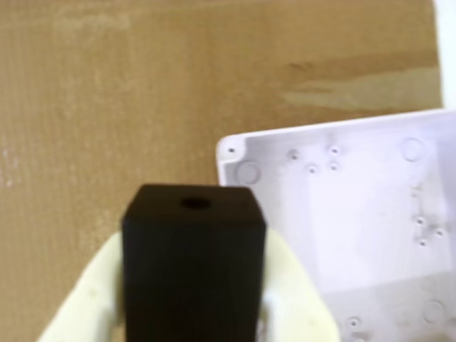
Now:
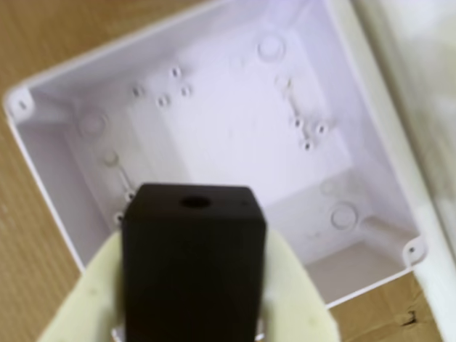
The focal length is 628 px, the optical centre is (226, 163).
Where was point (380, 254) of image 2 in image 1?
out of view
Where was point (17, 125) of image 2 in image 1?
[223, 165]
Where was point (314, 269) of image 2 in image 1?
out of view
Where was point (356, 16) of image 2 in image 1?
out of view
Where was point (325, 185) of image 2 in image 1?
[426, 281]
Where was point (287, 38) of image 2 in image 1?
[427, 149]
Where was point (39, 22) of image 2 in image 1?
[226, 68]
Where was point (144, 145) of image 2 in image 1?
[286, 203]
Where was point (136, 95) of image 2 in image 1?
[294, 159]
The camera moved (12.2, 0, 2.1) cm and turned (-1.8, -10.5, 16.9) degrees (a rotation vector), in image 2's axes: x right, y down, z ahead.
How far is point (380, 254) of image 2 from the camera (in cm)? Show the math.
Same point in image 1: out of view, so can't triangulate
Depth: about 25.3 cm
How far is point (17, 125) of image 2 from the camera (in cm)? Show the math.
Same point in image 1: (223, 165)
Lens distortion: small
Without the rotation = (223, 165) rotated by (1.8, 10.5, -16.9) degrees = (335, 129)
Shift in x = 335 - 17 = 318 px
Pixels from centre = 335 - 226 = 109 px
Depth = (focal length * move right - pixels from centre * move ahead) / shift = (628 * 12.2 - 109 * 2.1) / 318 = (7661.6 - 228.9) / 318 = 7432.7 / 318 = 23.4 cm
